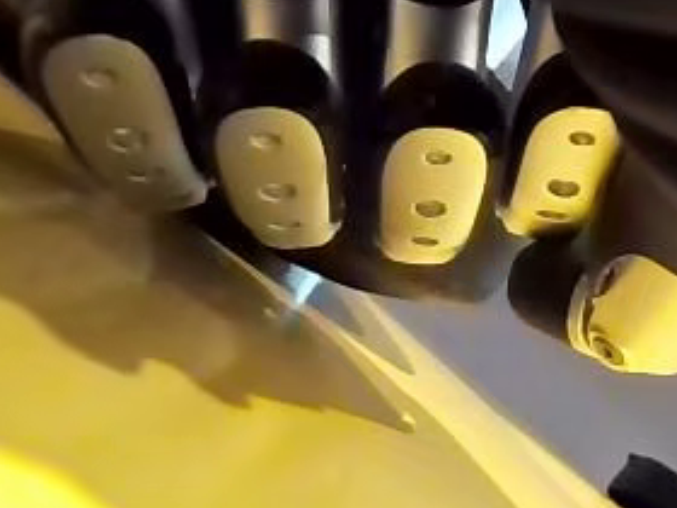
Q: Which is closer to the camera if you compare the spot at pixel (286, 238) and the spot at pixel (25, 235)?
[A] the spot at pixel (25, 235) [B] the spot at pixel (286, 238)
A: A
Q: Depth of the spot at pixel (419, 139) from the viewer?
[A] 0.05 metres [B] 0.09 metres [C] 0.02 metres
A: B
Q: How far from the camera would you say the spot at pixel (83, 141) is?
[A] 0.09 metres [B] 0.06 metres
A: A
